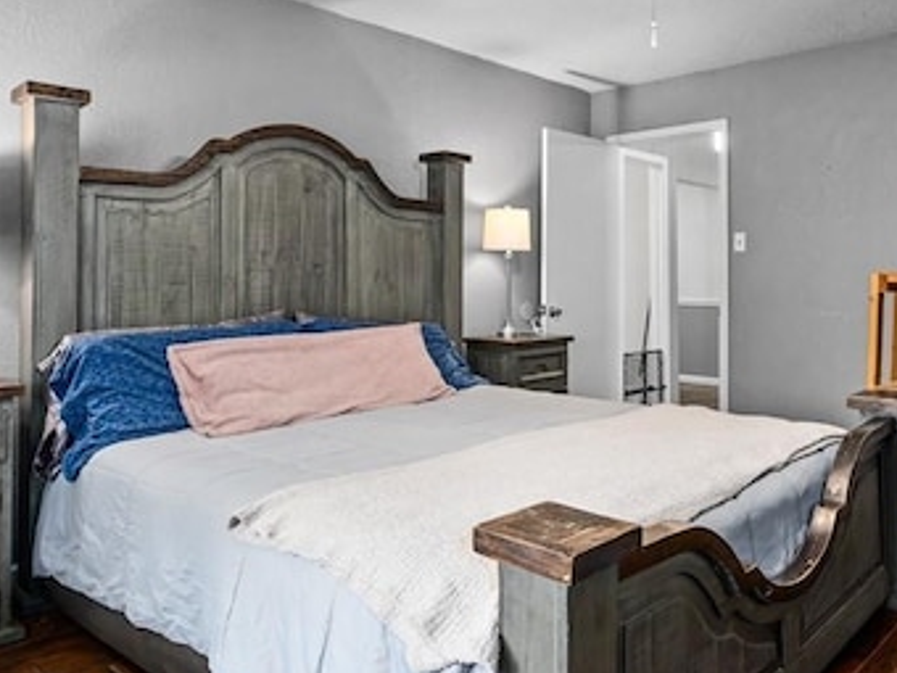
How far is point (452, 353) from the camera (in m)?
3.59
